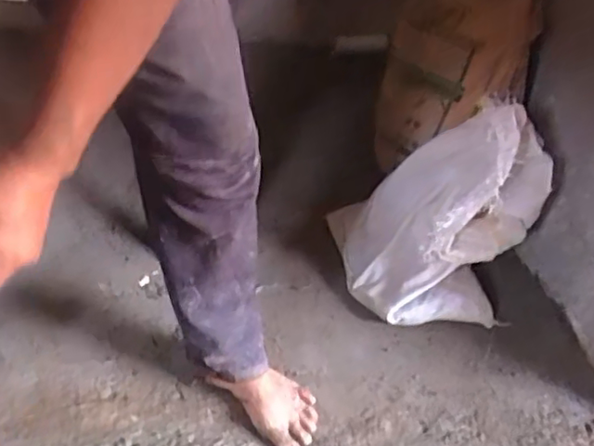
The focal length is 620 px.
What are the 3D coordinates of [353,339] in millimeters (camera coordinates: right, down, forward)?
(95, 197, 1055)

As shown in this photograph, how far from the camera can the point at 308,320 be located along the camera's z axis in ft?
3.572

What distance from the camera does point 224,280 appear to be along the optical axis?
2.650 feet

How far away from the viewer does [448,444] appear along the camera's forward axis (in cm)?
91.4

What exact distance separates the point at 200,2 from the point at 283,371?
61.5 centimetres

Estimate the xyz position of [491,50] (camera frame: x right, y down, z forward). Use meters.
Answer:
(0.336, -0.297, 1.082)

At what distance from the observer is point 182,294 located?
80.4cm

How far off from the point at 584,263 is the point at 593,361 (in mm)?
162

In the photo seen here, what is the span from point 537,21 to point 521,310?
19.96 inches

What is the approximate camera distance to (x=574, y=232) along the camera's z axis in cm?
104.1

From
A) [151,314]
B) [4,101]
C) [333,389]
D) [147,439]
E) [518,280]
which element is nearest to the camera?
[147,439]

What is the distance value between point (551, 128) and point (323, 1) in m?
0.757

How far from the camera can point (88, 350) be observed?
38.67 inches

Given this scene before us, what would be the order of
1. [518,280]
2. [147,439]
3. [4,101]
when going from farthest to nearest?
[4,101], [518,280], [147,439]

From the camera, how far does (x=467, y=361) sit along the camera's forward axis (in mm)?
1023

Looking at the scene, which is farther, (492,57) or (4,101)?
(4,101)

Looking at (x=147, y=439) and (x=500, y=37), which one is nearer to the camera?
(x=147, y=439)

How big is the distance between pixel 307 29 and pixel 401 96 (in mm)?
544

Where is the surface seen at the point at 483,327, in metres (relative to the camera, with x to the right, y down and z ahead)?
(0.319, 0.179, 1.073)

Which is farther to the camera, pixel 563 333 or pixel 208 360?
pixel 563 333

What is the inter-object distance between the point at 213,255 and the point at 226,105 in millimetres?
211

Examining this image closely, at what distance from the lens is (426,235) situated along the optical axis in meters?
1.031

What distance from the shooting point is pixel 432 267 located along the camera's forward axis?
3.488 feet
